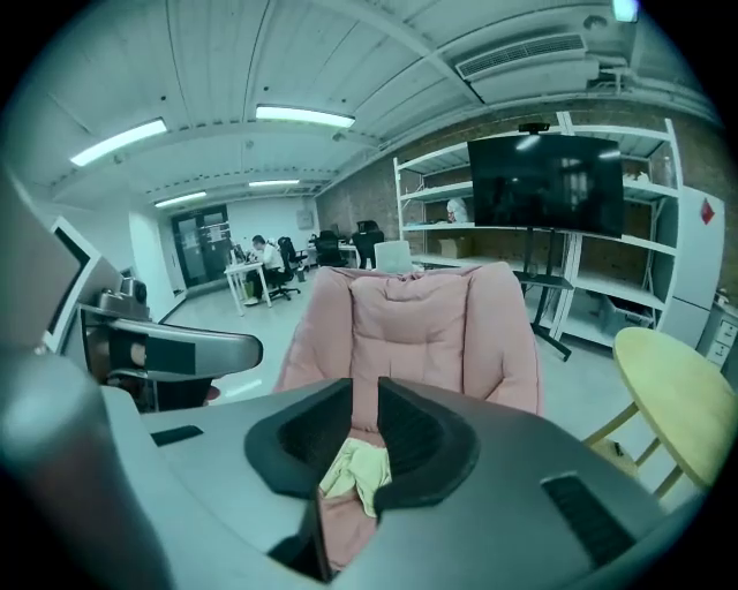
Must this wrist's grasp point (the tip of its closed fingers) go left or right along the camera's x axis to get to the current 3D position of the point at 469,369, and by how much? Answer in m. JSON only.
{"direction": "right", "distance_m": 0.279}

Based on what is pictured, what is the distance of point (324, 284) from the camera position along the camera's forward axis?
553 millimetres

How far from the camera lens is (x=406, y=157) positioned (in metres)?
2.511

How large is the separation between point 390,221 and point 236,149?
10.287 feet

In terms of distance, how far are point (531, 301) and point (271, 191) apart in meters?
6.362

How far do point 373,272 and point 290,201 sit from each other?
19.250 feet

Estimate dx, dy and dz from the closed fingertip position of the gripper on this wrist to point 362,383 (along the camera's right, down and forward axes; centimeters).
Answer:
(-0.9, 22.7, 38.2)

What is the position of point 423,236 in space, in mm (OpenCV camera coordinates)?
(873, -844, 2603)

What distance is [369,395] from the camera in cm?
47.4

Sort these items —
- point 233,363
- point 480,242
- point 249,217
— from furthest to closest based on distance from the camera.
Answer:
1. point 249,217
2. point 480,242
3. point 233,363

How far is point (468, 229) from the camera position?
200.2 cm

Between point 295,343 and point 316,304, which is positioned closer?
point 295,343

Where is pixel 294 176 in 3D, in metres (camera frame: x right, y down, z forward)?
(-1.852, -2.871, 3.757)

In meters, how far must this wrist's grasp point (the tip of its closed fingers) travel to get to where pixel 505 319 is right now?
0.431

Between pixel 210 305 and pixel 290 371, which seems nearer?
pixel 290 371

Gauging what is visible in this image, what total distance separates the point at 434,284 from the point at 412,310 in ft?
0.341

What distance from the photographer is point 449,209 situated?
178.5cm

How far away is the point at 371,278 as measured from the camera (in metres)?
0.559

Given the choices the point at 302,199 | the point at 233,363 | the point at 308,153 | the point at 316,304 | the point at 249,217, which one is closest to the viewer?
the point at 233,363

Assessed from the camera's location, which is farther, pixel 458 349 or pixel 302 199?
pixel 302 199

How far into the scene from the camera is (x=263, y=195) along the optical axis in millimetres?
4353

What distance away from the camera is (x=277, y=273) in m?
2.786

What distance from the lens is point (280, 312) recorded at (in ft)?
7.962

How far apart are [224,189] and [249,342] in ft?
17.822

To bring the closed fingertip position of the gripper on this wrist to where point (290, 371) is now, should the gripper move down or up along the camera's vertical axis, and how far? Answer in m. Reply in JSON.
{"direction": "down", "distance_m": 0.162}

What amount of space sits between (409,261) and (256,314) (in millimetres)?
2410

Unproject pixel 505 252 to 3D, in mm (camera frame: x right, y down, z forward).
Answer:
(1626, -445, 1728)
